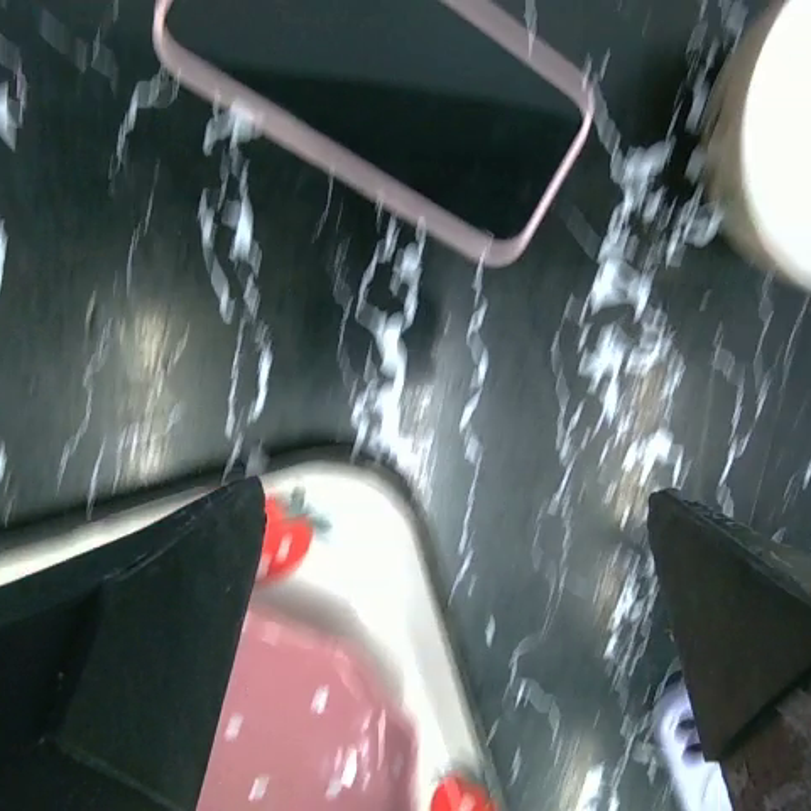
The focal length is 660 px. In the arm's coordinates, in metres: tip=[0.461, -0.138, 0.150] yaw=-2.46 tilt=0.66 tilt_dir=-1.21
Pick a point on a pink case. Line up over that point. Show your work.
Pink case: at (191, 71)
Where the gripper would land: (384, 380)
Error right in the image ≈ -0.067 m
Error up in the image ≈ 0.115 m
Image right, in the arm's axes = (cos(yaw), sin(yaw)) = (cos(-2.46), sin(-2.46)) = (-0.777, -0.630)
Image up, in the arm's axes = (-sin(yaw), cos(yaw)) = (0.630, -0.777)
Move = error right × image right + error up × image up = -0.067 × (-0.777, -0.630) + 0.115 × (0.630, -0.777) = (0.125, -0.047) m
Target = tip + move = (0.461, -0.138) + (0.125, -0.047) = (0.586, -0.185) m
Distance to move = √(0.125² + (-0.047)²) = 0.134 m
Lined up already (within 0.02 m)? 0.134 ≥ 0.02, so no
